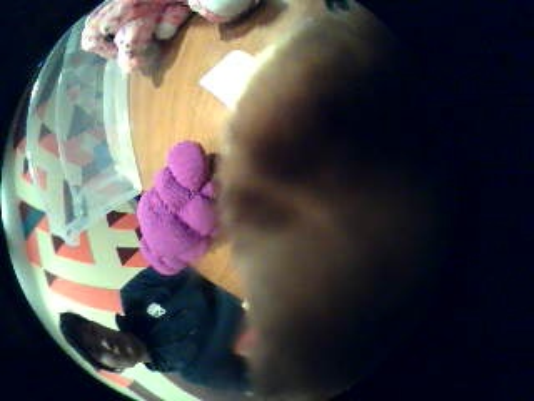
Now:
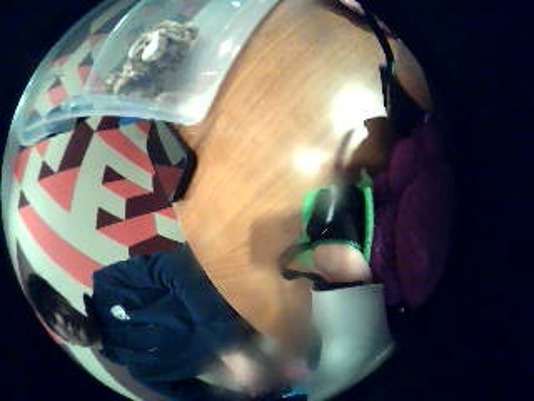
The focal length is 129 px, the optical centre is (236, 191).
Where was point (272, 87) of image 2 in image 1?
[146, 173]
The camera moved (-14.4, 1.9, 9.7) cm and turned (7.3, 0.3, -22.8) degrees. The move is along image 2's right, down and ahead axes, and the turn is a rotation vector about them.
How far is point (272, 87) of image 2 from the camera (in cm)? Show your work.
In image 1: (146, 173)
Lens distortion: too large to triangulate
Depth by eye ≈ 7.6 cm
